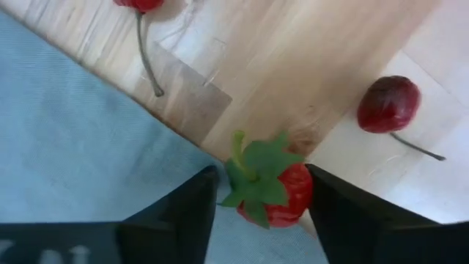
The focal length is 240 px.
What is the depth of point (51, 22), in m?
0.096
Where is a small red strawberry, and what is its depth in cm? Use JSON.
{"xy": [271, 180], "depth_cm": 9.2}
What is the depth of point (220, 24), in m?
0.097
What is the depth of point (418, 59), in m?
0.102
